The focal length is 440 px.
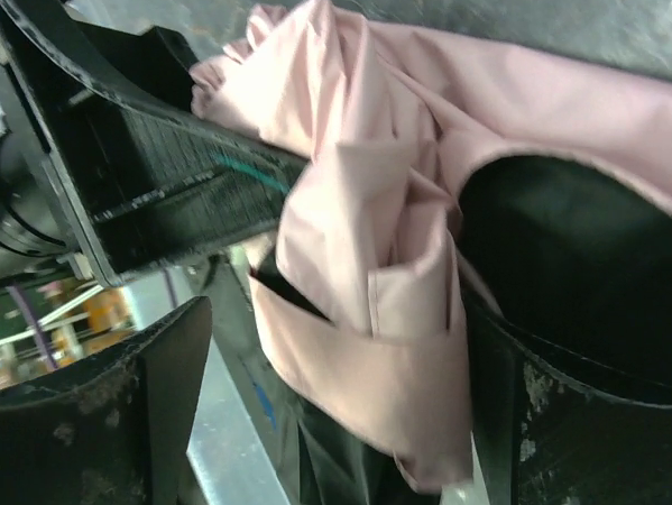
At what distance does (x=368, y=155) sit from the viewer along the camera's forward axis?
105mm

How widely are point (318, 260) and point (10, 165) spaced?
150mm

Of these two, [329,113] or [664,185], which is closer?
[664,185]

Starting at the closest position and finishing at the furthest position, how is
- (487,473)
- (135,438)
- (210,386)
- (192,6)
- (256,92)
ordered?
1. (135,438)
2. (487,473)
3. (256,92)
4. (192,6)
5. (210,386)

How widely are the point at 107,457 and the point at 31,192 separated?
142 millimetres

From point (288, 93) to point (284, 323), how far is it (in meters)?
0.068

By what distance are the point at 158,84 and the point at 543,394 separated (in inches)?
7.76

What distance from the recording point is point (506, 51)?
0.412 ft

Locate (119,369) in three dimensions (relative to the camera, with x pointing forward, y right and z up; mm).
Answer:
(88, -44, -24)

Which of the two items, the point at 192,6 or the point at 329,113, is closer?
the point at 329,113

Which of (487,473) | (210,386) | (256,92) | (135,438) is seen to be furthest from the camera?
(210,386)

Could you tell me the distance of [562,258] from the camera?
127 mm

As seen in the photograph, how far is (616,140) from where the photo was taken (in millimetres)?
108

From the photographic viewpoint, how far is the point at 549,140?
4.76 inches

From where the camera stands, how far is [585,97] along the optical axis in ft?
0.368

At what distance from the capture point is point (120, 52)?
0.612 ft

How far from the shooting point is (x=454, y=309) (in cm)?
10.5

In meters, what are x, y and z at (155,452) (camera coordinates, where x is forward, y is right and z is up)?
(0.102, -0.043, -0.047)

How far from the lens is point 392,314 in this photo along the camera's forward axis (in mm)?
102

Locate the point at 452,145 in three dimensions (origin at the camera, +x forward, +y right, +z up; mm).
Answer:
(130, 34, 32)

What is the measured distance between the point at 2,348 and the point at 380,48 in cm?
319.8

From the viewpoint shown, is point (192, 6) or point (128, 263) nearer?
point (128, 263)

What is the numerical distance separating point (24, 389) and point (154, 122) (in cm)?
9.9
